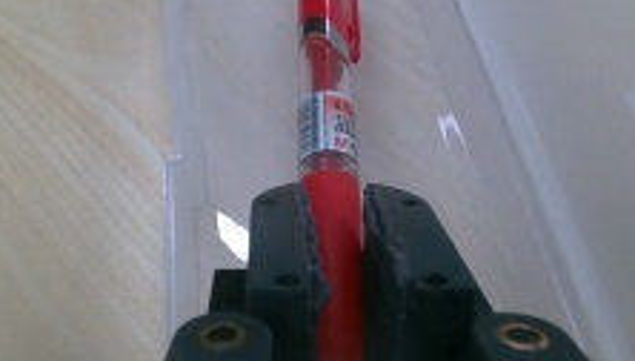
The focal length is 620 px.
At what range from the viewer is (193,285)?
13.4 cm

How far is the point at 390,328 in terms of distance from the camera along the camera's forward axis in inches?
3.18

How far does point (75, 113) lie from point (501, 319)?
13.1cm

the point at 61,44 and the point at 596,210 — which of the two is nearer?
the point at 596,210

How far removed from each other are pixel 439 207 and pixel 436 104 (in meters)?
0.031

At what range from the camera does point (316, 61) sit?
0.390 ft

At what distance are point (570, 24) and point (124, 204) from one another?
0.127 meters

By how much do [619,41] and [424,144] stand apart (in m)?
0.062

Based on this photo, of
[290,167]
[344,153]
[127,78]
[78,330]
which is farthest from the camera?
[127,78]

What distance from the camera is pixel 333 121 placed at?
0.108 metres

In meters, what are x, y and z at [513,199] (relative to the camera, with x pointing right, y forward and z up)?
(0.044, 0.142, -0.004)

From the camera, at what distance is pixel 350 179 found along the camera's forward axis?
0.331 ft

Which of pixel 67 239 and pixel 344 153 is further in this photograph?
pixel 67 239

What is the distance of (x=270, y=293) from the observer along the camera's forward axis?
0.075 m

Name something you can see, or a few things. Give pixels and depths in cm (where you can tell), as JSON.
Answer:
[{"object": "red pen", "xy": [330, 84], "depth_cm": 11.4}, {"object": "open clear plastic case", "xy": [519, 116]}]

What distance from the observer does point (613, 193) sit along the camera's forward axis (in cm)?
14.2

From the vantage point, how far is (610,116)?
154 mm

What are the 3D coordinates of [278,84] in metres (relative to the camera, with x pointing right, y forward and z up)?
(-0.011, 0.167, 0.025)
